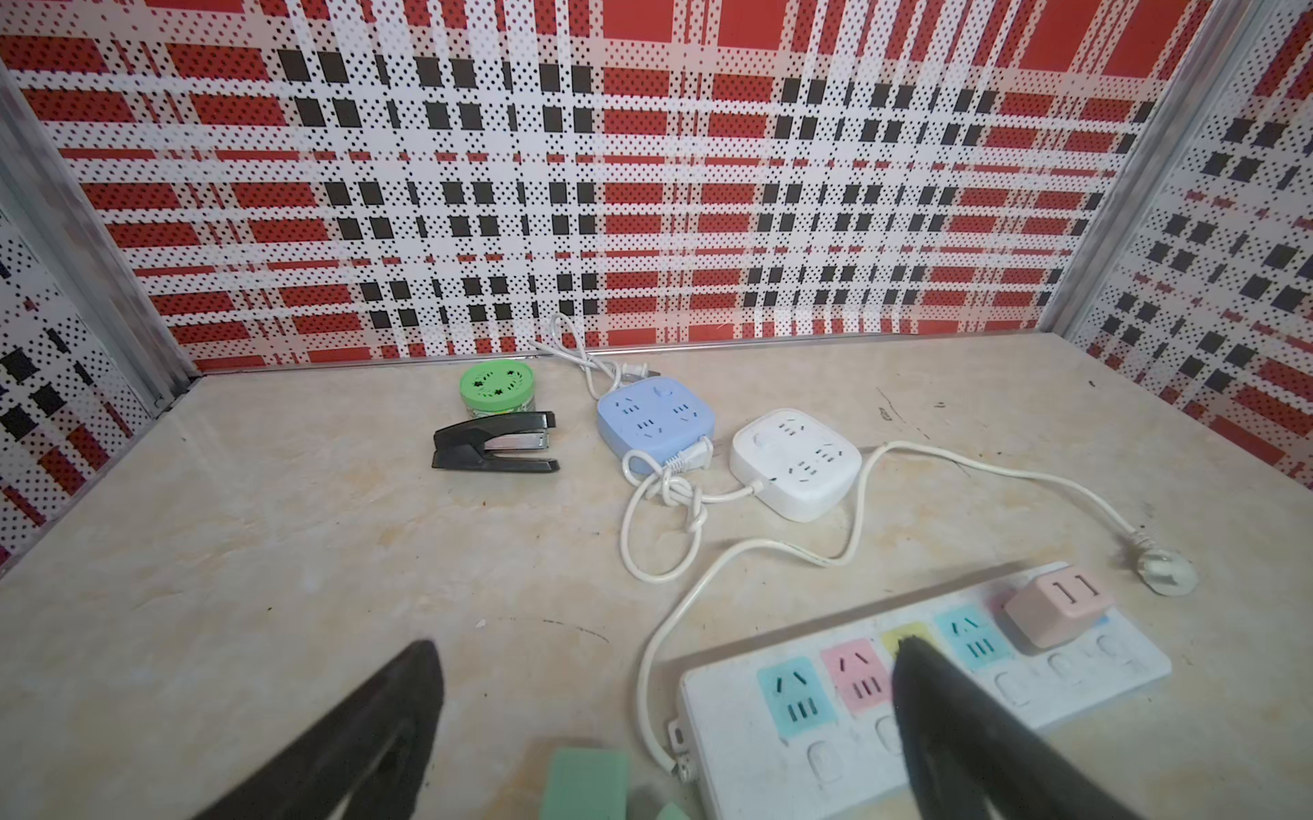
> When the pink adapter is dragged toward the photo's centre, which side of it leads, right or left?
left
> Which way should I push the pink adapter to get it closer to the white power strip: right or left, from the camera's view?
left
